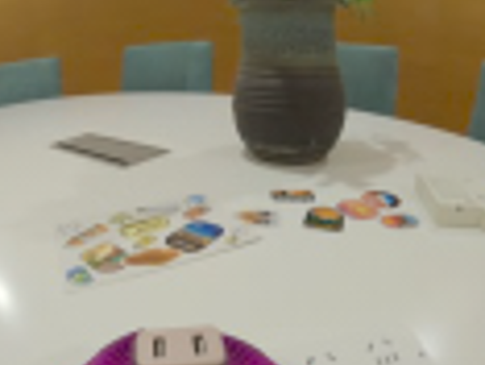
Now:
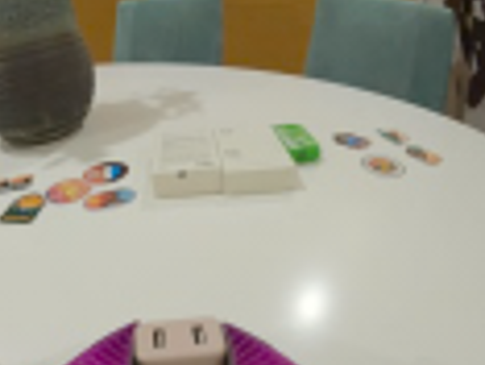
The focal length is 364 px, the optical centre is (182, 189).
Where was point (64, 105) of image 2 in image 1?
[329, 132]
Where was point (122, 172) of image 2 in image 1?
[394, 200]
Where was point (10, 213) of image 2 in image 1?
[310, 220]
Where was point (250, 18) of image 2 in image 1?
[403, 76]
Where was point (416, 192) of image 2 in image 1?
out of view
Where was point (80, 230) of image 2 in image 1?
[392, 242]
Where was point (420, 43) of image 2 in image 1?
out of view
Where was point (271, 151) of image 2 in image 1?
out of view
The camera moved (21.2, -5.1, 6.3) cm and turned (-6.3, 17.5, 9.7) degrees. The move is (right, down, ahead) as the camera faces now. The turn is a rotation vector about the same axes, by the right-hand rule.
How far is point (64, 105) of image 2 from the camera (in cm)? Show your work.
In image 1: (329, 132)
Lens distortion: too large to triangulate
Depth: about 50.4 cm
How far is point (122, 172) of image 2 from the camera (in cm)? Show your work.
In image 1: (394, 200)
Lens distortion: too large to triangulate
Depth: about 43.3 cm
